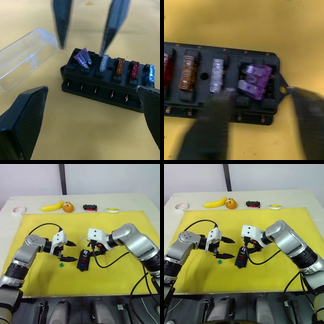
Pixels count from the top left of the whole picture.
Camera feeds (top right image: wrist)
[INFO] camera-to-spot at <188, 90> distance (metres): 0.110
[INFO] d(the spot at <191, 25>, the purple fuse at pixel <253, 80>) (metres): 0.067
[INFO] how much farther the spot at <246, 14> is than the spot at <273, 64> (metres): 0.026
[INFO] 3D dist the spot at <246, 14> to the spot at <273, 64> (metres): 0.051
[INFO] the spot at <191, 25> rearward offset from the spot at <203, 97> (metres): 0.028
